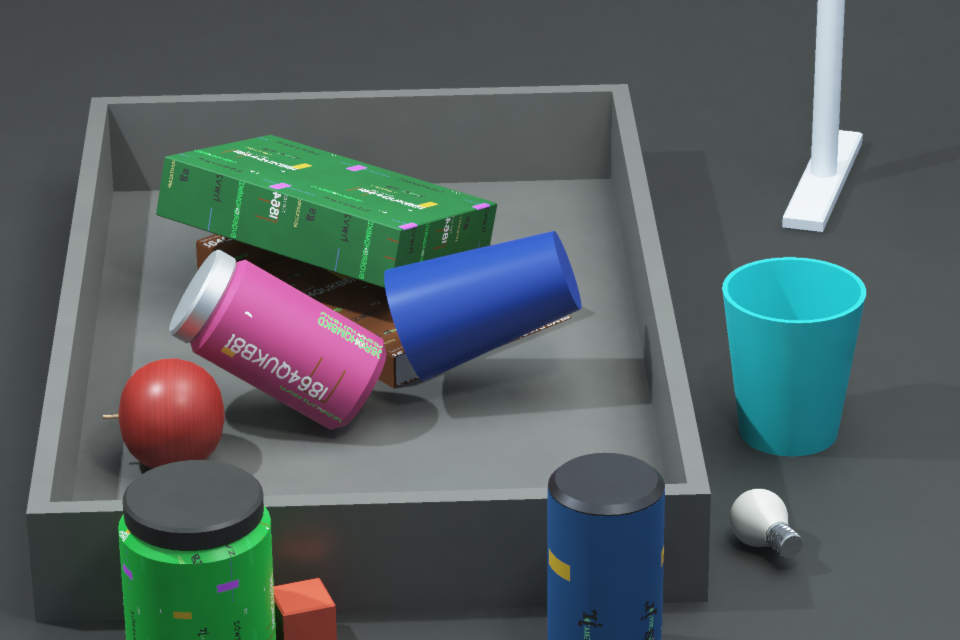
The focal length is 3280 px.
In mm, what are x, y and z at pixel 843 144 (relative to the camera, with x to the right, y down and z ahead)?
(278, -134, 2504)

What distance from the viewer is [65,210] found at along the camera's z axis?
2.44 metres

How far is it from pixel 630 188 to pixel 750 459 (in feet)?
0.89

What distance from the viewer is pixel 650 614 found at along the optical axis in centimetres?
186.2

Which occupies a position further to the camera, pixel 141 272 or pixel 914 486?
pixel 141 272

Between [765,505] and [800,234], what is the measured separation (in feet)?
1.45

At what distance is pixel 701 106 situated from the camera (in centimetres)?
259.9

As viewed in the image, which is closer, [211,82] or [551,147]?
[551,147]

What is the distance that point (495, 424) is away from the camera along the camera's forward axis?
84.37 inches

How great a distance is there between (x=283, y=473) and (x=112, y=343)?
21.9cm

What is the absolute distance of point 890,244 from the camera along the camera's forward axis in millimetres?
2378

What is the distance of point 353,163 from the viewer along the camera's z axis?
7.636ft

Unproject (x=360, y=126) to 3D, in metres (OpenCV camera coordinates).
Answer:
(-0.089, -0.144, 2.446)

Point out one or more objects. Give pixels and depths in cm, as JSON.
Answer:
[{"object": "bulb", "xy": [764, 522], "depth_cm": 198.7}]

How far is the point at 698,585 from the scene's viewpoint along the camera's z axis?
1.95 metres

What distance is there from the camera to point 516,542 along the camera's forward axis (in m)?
1.93

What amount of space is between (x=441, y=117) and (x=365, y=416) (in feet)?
1.20

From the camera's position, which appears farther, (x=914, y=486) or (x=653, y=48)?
(x=653, y=48)
